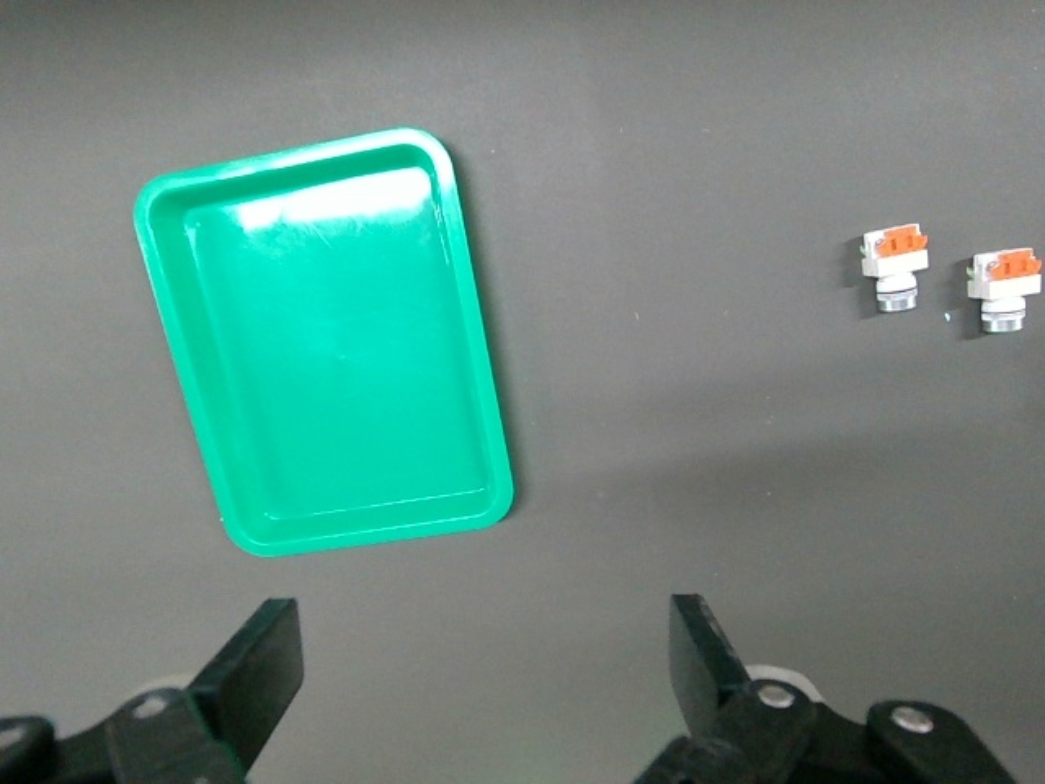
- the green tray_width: 0.26 metres
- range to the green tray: 0.55 metres
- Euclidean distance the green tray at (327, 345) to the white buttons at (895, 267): 0.46 metres
